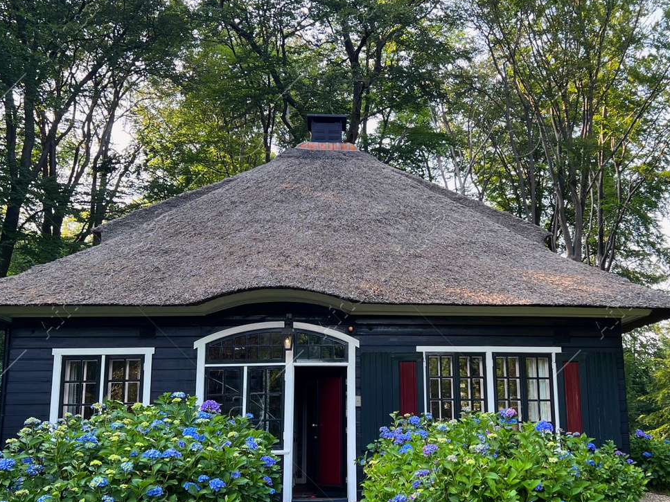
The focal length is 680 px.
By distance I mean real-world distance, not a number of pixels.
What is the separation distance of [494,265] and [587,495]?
6570mm

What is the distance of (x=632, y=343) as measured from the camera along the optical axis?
23789 millimetres

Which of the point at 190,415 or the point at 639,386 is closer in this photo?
the point at 190,415

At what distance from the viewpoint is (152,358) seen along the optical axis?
1026 cm

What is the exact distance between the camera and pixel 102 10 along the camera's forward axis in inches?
798

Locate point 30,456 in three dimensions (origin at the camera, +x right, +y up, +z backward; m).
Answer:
(-2.29, -1.56, -5.23)

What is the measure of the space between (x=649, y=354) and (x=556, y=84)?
11378mm

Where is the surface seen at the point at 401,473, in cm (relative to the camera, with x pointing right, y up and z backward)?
(62, -206, -616)

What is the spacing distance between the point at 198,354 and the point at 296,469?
295 cm

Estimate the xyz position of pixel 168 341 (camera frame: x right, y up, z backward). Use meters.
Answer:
(-2.48, -1.36, -10.26)

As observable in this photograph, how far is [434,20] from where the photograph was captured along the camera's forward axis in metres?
21.3

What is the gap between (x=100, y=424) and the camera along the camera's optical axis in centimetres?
582

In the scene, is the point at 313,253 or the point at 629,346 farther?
the point at 629,346

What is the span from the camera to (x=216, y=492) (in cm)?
510

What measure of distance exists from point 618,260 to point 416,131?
349 inches

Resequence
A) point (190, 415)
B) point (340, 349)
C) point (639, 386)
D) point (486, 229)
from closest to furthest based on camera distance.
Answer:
point (190, 415), point (340, 349), point (486, 229), point (639, 386)

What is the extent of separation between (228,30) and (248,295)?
49.6ft

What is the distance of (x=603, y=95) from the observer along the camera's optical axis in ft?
62.2

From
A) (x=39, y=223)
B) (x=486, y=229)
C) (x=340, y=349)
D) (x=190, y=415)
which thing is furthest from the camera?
(x=39, y=223)

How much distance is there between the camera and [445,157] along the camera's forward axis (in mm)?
24218

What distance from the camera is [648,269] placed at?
80.1ft

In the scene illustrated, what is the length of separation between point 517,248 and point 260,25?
13588 millimetres

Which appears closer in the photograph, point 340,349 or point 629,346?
point 340,349
